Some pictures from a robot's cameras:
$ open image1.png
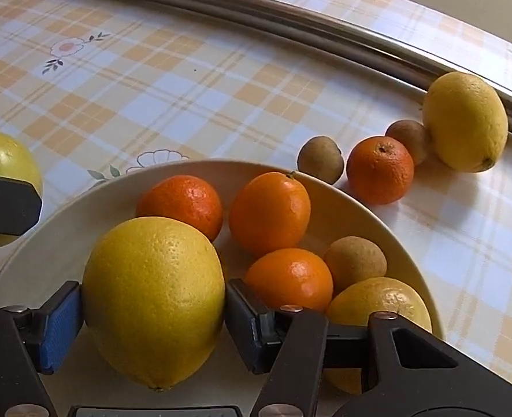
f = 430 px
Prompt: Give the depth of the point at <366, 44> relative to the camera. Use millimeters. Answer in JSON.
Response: {"value_mm": 300}

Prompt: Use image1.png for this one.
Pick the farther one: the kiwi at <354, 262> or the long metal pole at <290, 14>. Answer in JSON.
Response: {"value": "long metal pole"}

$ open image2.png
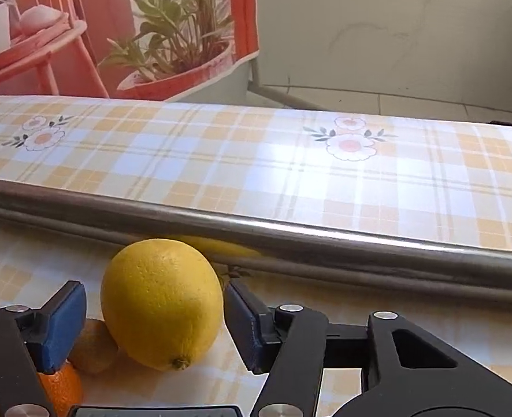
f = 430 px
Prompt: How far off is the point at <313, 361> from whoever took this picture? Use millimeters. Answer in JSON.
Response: {"value_mm": 77}

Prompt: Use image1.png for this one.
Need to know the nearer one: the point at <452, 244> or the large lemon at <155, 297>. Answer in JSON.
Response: {"value": "large lemon at <155, 297>"}

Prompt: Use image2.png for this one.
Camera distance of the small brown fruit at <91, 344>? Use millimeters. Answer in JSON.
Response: {"value_mm": 181}

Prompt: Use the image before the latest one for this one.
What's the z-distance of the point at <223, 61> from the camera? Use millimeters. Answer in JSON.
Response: {"value_mm": 314}

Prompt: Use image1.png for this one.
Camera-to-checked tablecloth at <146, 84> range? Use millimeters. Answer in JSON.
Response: {"value_mm": 295}

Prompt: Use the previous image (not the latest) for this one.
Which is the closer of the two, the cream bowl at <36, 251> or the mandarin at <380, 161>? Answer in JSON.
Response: {"value": "cream bowl"}

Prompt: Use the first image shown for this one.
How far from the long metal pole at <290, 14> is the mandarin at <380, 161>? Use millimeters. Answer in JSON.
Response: {"value_mm": 162}

